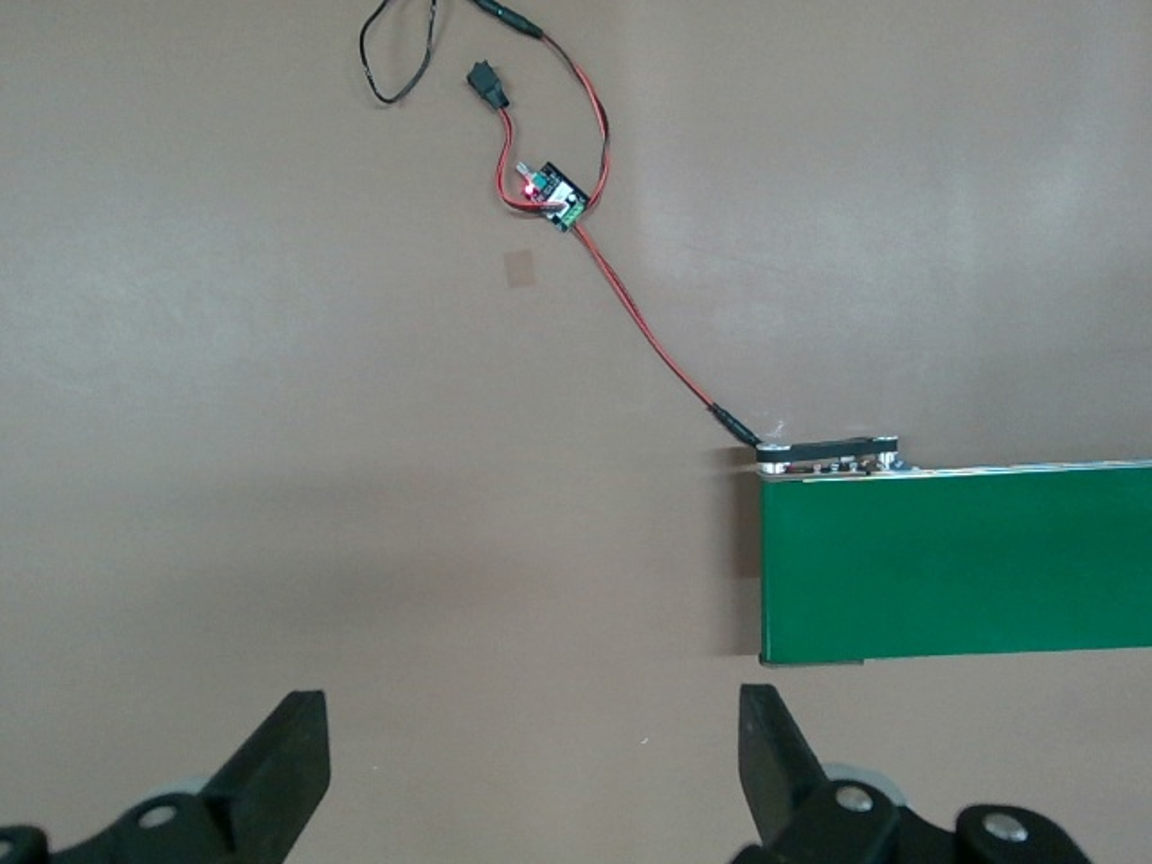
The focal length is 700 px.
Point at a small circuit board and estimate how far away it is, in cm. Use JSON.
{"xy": [546, 188], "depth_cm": 57.0}
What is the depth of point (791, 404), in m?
0.601
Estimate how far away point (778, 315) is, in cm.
59.2
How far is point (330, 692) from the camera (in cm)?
63.3
